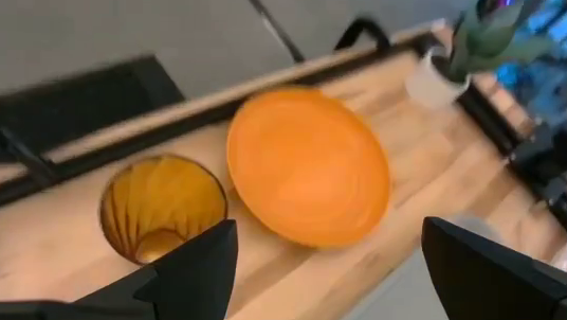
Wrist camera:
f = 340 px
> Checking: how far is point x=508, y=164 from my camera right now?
67.6 cm
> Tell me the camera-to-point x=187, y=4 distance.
184.5 cm
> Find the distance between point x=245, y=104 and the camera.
48.5 cm
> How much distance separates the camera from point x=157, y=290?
6.2 cm
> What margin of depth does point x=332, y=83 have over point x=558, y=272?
54.5 cm
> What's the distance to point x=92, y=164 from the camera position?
40.6 cm
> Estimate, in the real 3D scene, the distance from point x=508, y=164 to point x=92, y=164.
73.3 cm
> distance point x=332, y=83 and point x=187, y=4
152.5 cm
